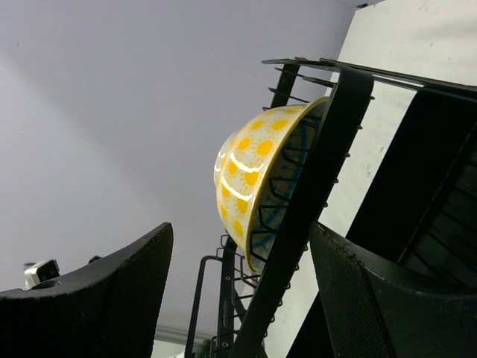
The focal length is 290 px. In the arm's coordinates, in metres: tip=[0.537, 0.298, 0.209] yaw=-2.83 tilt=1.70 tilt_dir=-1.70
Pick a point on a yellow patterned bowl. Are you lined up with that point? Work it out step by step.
Yellow patterned bowl: pixel (252, 201)
Going straight down, the gripper lands at: (248, 220)
Error right in the picture ≈ 0.009 m
Error up in the picture ≈ 0.004 m
Picture right, in the arm's axes = (cos(yaw), sin(yaw)) = (cos(-2.83), sin(-2.83)) = (-0.952, -0.307)
Picture up, in the arm's axes = (-sin(yaw), cos(yaw)) = (0.307, -0.952)
Move = error right × picture right + error up × picture up = 0.009 × (-0.952, -0.307) + 0.004 × (0.307, -0.952) = (-0.007, -0.007) m
Target = tip + move = (0.537, 0.298) + (-0.007, -0.007) = (0.530, 0.291) m
Length of the move = √((-0.007)² + (-0.007)²) = 0.010 m
Lined up (within 0.02 m)? 0.010 < 0.02, so yes
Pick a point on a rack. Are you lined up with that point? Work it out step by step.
Rack: pixel (422, 165)
Going straight down, the gripper lands at: (248, 220)
Error right in the picture ≈ 0.043 m
Error up in the picture ≈ 0.056 m
Picture right, in the arm's axes = (cos(yaw), sin(yaw)) = (cos(-2.83), sin(-2.83)) = (-0.952, -0.307)
Picture up, in the arm's axes = (-sin(yaw), cos(yaw)) = (0.307, -0.952)
Move = error right × picture right + error up × picture up = 0.043 × (-0.952, -0.307) + 0.056 × (0.307, -0.952) = (-0.024, -0.067) m
Target = tip + move = (0.537, 0.298) + (-0.024, -0.067) = (0.513, 0.231) m
Length of the move = √((-0.024)² + (-0.067)²) = 0.071 m
Lined up (within 0.02 m)? 0.071 ≥ 0.02, so no
